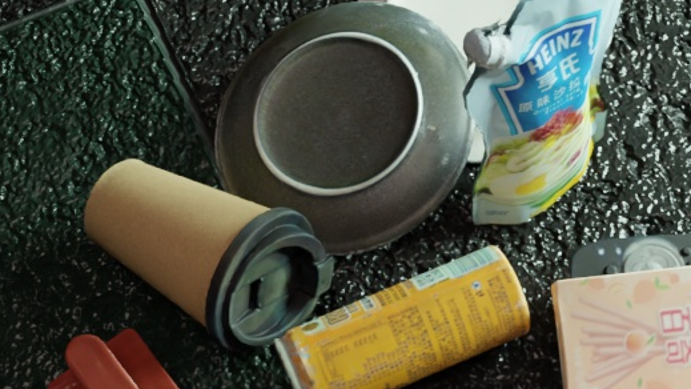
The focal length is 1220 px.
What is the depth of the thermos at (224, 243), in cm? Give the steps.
Edge pixels: (117, 163), (309, 318)
Physical span across the line of sight ≈ 15.1 cm
Apparent span = √((309 - 117)² + (318 - 163)²) = 247 px
Distance from the camera = focal length × physical span / apparent span = 1220 × 15.1 / 247 = 74.6 cm
